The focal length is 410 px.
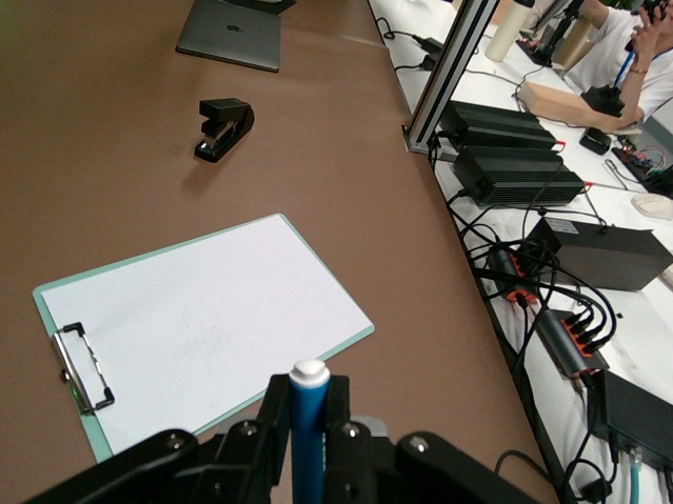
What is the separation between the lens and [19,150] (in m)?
0.542

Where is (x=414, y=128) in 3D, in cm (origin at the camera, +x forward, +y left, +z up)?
(83.0, -15.9, 25.1)

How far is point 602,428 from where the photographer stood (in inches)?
19.03

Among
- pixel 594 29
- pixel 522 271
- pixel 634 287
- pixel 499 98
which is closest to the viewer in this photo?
pixel 522 271

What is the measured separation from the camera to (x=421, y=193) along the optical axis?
2.392 feet

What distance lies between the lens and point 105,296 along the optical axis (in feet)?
1.430

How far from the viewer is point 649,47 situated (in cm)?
149.7

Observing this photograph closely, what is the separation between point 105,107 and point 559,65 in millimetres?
1646

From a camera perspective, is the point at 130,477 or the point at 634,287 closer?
the point at 130,477

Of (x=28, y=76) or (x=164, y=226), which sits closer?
(x=164, y=226)

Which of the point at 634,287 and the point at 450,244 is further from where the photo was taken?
the point at 634,287

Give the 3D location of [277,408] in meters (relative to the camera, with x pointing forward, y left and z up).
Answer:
(0.133, 0.019, -0.052)

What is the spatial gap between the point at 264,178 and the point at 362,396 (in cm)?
36.6

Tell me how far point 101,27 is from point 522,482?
3.413 ft

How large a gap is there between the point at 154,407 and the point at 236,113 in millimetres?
448

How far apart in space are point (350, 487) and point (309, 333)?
0.388 meters

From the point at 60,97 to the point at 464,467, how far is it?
77.3 cm

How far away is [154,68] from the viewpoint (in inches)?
30.20

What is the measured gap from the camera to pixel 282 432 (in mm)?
138

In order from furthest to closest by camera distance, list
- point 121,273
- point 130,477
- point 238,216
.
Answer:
point 238,216 > point 121,273 > point 130,477

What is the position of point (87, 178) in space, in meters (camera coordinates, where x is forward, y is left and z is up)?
(0.542, 0.332, 0.098)

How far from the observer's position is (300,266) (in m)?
0.538

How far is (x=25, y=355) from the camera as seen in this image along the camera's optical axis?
1.237 ft
